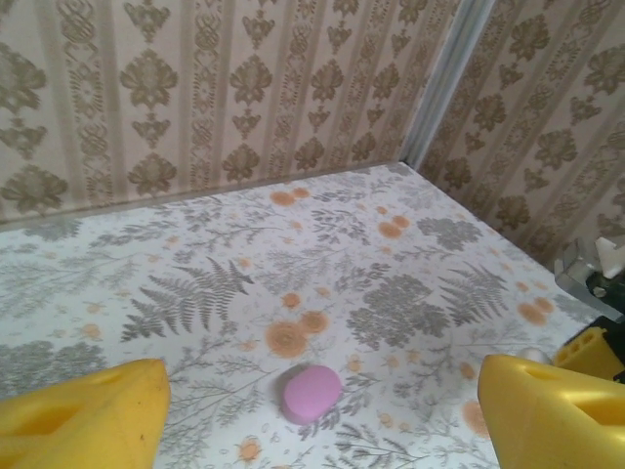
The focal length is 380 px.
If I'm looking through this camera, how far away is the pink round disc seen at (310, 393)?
346 mm
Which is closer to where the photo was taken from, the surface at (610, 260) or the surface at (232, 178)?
the surface at (610, 260)
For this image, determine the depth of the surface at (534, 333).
514 mm
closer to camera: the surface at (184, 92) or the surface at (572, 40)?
the surface at (184, 92)
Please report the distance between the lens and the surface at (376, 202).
680 mm
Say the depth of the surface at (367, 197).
684 mm
